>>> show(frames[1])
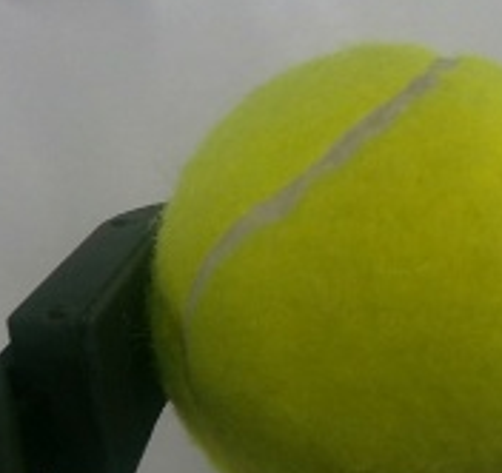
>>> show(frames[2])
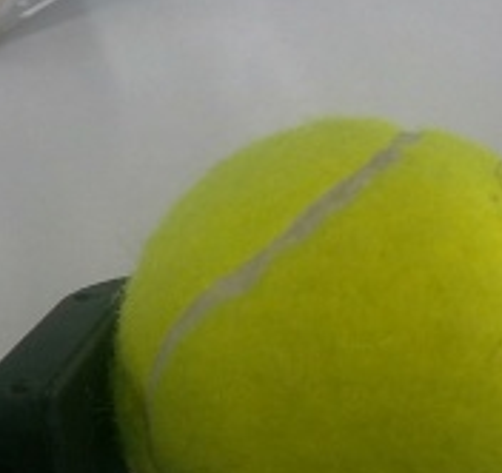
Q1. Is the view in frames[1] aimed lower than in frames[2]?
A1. yes

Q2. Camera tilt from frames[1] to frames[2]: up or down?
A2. up

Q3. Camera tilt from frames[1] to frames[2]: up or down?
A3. up

